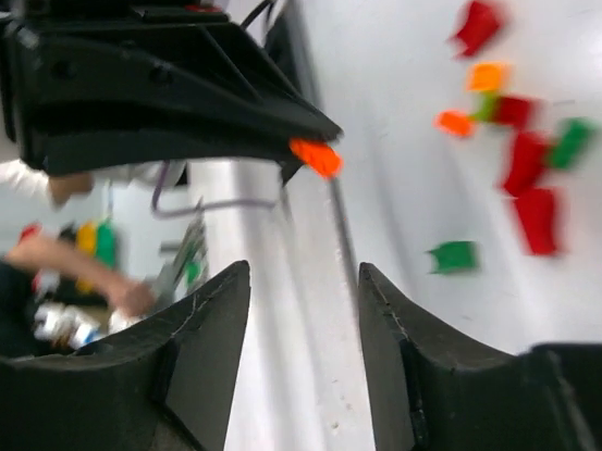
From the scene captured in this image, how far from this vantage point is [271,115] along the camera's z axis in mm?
183

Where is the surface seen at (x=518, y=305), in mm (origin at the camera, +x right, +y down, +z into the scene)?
(119, 44, 228)

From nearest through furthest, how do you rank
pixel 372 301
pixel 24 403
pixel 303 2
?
pixel 24 403
pixel 372 301
pixel 303 2

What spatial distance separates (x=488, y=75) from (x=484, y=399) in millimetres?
233

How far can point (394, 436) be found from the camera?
0.080 m

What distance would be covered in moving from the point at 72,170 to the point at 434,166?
0.710ft

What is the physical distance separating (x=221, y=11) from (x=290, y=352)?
41.7cm

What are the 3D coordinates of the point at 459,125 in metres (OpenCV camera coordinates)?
(0.098, -0.062, 0.259)

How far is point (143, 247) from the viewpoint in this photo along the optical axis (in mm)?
2195

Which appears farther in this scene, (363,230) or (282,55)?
(282,55)

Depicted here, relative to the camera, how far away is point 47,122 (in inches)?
6.28

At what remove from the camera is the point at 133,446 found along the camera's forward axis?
2.57 inches

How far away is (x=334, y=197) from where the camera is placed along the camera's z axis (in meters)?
0.411

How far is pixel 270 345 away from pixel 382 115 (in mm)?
366

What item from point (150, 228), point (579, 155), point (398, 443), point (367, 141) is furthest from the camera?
point (150, 228)

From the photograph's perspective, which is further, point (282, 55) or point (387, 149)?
point (282, 55)

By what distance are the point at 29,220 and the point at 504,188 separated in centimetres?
273.2

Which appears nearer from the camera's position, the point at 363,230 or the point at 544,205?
the point at 544,205

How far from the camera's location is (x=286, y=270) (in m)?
0.537

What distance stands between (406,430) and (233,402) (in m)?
0.725

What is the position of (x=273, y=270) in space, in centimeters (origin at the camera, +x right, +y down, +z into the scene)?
(-3.6, 6.0, 57.7)

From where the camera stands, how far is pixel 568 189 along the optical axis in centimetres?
20.2

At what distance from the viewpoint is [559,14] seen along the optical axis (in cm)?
20.6
